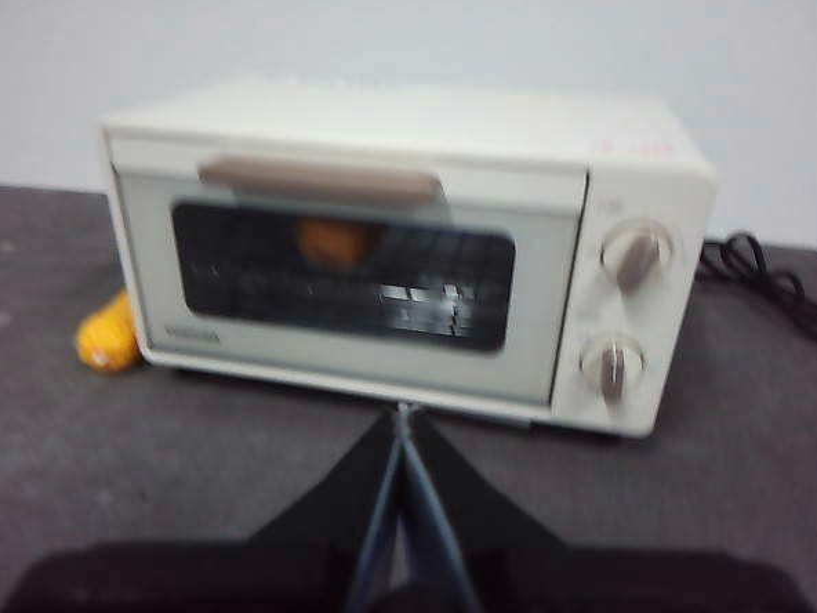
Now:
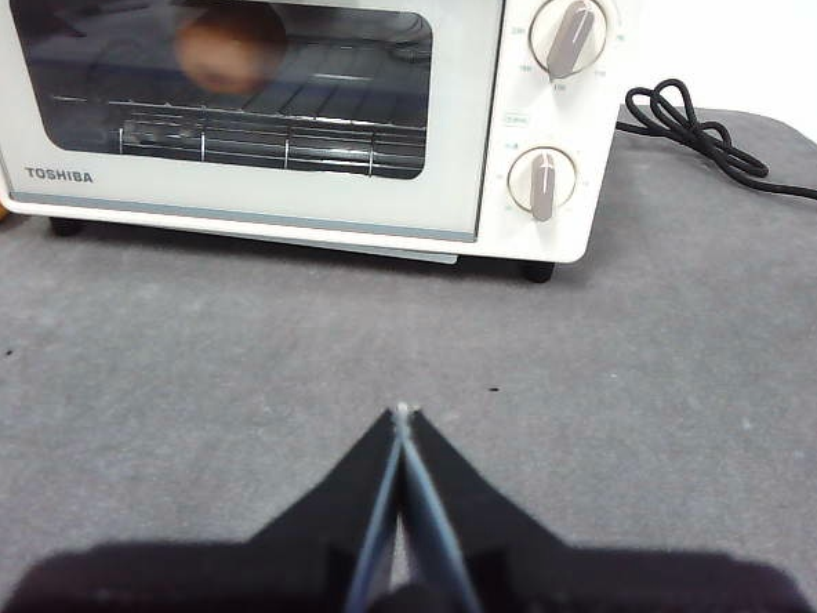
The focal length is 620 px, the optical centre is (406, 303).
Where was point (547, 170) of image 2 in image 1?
[616, 362]
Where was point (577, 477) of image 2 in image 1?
out of view
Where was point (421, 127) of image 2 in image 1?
[502, 313]
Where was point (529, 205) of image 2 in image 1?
[599, 388]
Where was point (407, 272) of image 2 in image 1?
[483, 428]
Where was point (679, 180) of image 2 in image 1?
[749, 329]
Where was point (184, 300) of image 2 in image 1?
[287, 449]
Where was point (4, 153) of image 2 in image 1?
[149, 314]
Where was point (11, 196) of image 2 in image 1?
[149, 348]
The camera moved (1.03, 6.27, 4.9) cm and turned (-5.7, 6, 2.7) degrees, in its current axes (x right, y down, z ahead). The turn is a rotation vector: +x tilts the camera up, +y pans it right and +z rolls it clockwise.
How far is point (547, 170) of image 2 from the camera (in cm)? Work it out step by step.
Match in image 1: (616, 362)
Lens distortion: small
Corrected for the turn = (616, 362) rotated by (5.7, -6, -2.7) degrees = (546, 291)
Shift in y = 291 - 170 = 121 px
Pixels from centre = 291 - 303 = -12 px
Depth = (focal length * move down - pixels from centre * move ahead) / shift = (620 * 6.27 - (-12) * 4.9) / 121 = (3887.4 - (-58.8)) / 121 = 3946.2 / 121 = 32.6 cm
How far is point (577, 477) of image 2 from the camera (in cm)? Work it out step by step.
Match in image 1: out of view, so can't triangulate
Depth ~ 27.1 cm
